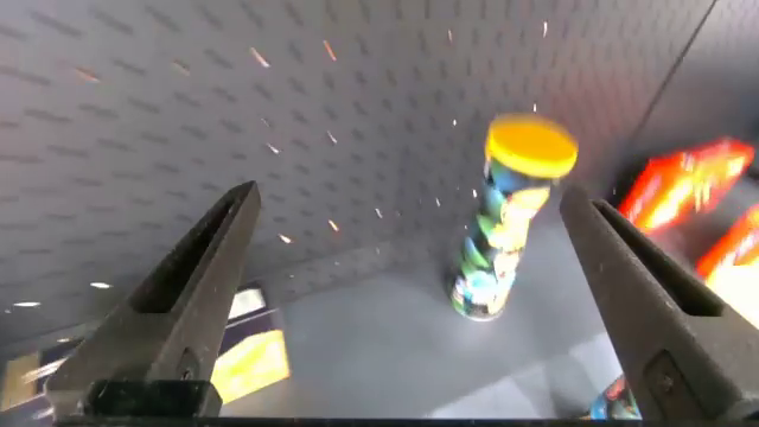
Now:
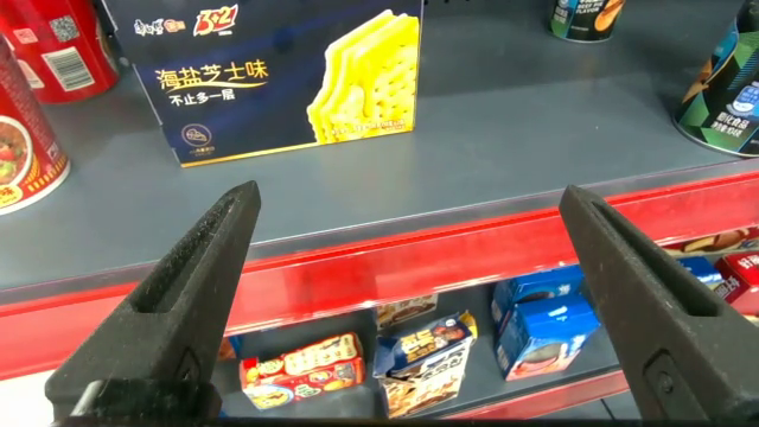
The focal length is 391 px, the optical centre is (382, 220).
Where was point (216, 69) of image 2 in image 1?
out of view
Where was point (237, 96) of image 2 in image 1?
out of view
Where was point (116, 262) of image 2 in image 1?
out of view
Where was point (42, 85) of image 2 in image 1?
out of view
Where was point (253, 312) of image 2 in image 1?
out of view
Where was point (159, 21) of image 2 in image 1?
out of view
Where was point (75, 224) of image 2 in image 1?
out of view
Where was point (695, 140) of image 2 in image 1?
out of view
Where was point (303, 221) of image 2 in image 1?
out of view
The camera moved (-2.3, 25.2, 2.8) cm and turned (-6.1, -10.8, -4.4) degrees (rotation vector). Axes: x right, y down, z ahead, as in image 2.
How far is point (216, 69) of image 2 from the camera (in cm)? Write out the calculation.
In image 1: out of view, so can't triangulate
Depth ≈ 20.4 cm
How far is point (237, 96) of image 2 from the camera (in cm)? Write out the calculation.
In image 1: out of view, so can't triangulate
Depth ≈ 21.7 cm
